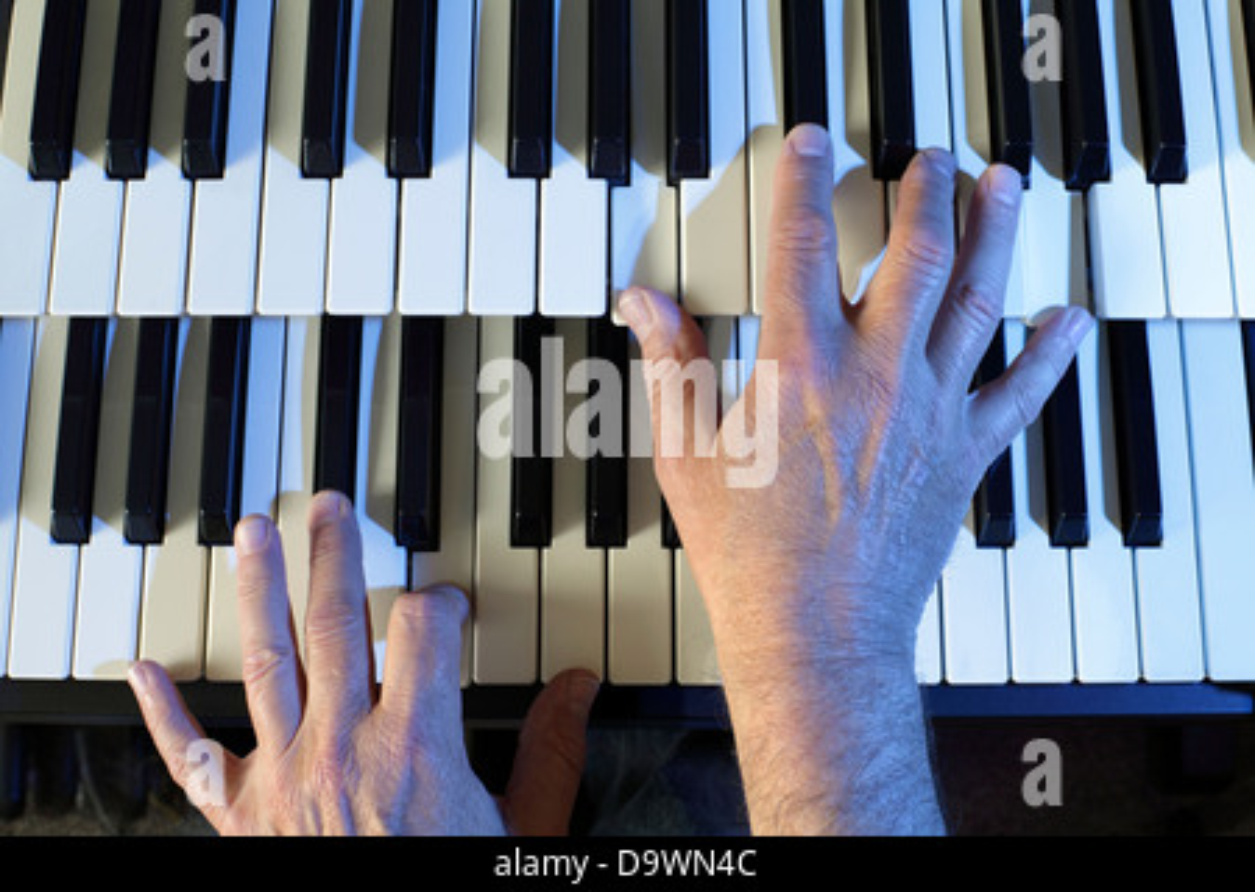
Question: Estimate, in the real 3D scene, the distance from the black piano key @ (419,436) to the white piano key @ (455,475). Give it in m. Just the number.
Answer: 0.020

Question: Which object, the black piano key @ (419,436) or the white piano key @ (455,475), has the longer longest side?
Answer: white piano key

